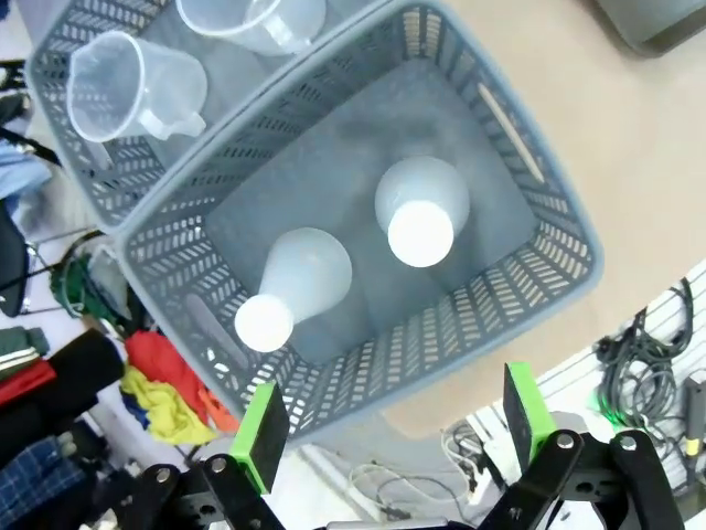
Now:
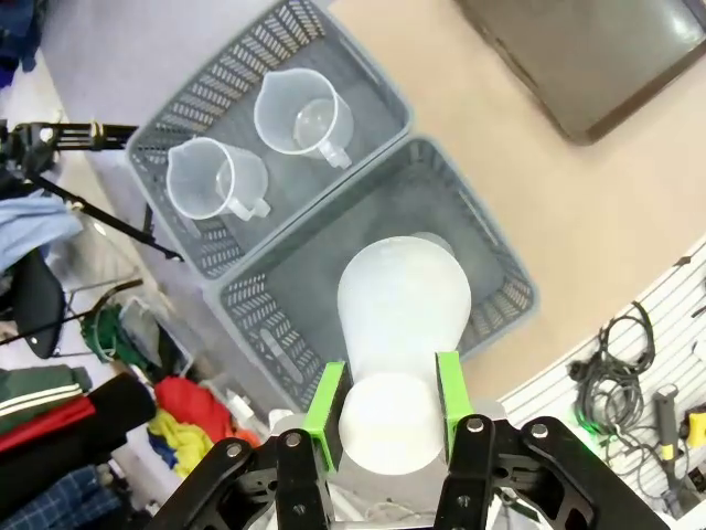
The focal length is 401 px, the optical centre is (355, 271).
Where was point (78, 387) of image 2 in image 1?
[34, 350]
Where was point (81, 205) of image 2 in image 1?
[33, 149]
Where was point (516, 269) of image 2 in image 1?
[569, 218]
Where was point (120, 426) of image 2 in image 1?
[86, 389]
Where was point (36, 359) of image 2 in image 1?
[5, 318]
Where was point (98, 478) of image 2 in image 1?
[60, 450]
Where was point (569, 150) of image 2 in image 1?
[627, 64]
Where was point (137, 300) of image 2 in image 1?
[105, 249]
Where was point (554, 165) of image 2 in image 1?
[605, 78]
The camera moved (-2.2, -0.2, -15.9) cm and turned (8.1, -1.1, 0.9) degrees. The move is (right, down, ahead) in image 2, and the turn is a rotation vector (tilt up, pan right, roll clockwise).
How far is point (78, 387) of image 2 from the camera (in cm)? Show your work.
Match in image 1: (34, 350)
Lens distortion: too large to triangulate
Depth ≈ 94.9 cm
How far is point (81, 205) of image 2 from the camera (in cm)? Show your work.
Match in image 1: (33, 149)
Lens distortion: too large to triangulate
Depth ≈ 95.0 cm
